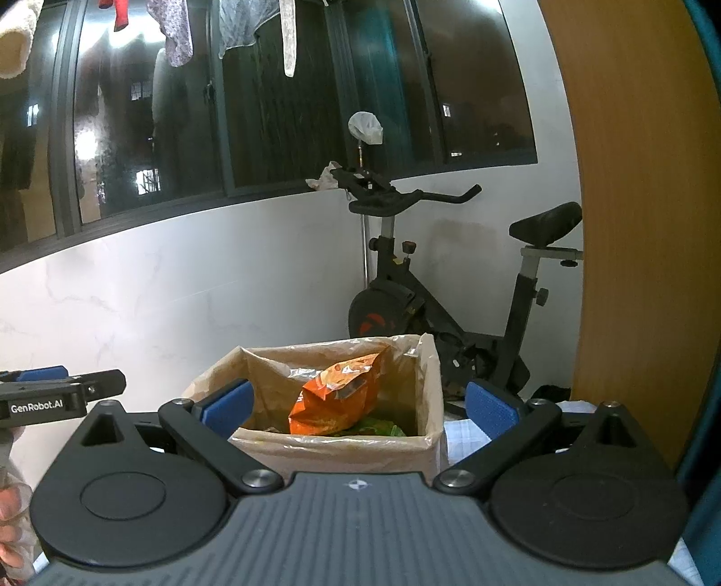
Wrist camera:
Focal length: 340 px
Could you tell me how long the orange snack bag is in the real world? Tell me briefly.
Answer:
0.108 m, roughly.
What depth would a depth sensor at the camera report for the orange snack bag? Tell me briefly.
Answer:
It's roughly 0.357 m from the lens.
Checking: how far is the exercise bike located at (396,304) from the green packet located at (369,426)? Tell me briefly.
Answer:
Somewhere around 0.926 m.
